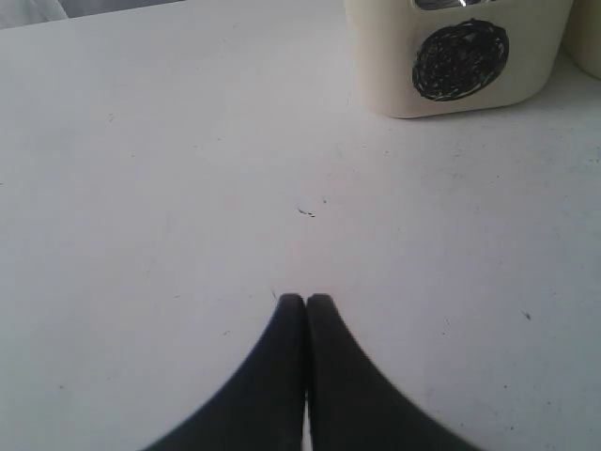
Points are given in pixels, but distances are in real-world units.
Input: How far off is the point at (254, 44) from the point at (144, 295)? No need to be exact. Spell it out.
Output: Thirty-three centimetres
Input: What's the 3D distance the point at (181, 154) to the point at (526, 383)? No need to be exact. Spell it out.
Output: Thirty centimetres
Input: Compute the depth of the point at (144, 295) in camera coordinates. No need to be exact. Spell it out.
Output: Twenty-nine centimetres
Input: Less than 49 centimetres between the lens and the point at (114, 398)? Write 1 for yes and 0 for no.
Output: 1
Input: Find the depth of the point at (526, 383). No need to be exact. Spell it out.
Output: Twenty-two centimetres
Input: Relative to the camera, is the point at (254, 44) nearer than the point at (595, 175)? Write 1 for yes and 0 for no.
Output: 0
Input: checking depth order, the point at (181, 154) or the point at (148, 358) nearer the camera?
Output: The point at (148, 358)
